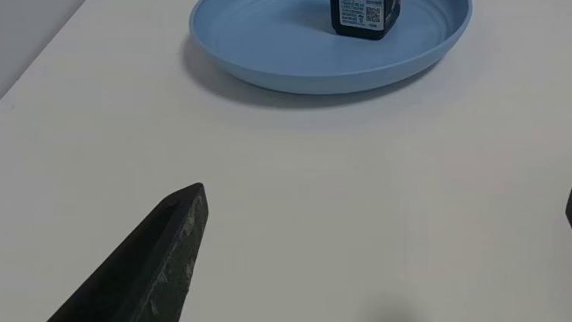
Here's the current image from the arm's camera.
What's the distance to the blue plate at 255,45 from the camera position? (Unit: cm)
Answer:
37.1 centimetres
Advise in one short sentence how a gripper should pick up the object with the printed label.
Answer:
Grip it gently by two opposite sides and lift it straight up.
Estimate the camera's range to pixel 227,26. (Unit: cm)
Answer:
38.7 centimetres
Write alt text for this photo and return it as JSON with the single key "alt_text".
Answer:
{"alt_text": "A small black labelled object on a blue plate on a pale table, with a dark gripper finger in the foreground."}
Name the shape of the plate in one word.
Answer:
Round
